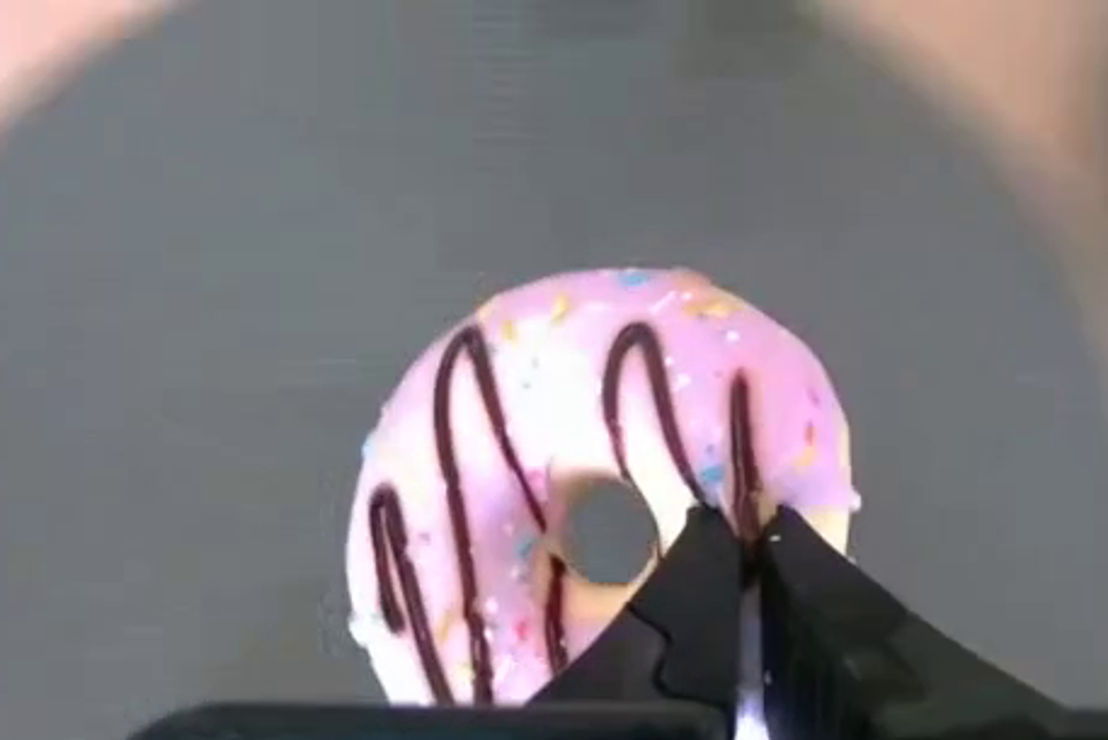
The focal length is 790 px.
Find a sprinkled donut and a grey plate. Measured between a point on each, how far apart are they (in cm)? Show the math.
Sprinkled donut: at (614, 374), depth ~ 11.4 cm
Grey plate: at (313, 168), depth ~ 23.1 cm
Difference in the image plane ~ 12.0 cm
Depth difference = 23.1 - 11.4 = 11.7 cm
Straight-line distance = sqrt(difference in the image plane**2 + depth difference**2) = sqrt(12.0**2 + 11.7**2) = 16.8 cm
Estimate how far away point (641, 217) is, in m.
0.228
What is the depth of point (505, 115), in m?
0.238
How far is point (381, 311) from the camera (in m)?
0.217
